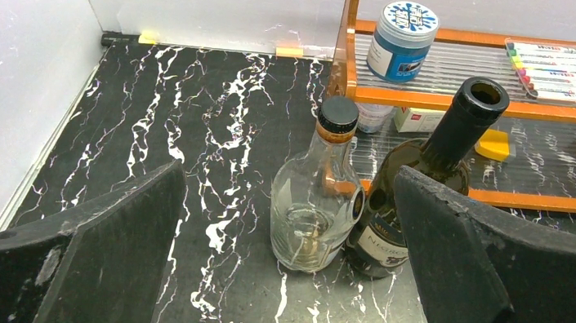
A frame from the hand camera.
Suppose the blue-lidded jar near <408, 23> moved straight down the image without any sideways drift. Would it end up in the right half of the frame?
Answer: yes
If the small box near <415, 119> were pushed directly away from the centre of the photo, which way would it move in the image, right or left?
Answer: right
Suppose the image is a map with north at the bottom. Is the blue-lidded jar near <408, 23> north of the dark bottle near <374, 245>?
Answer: no
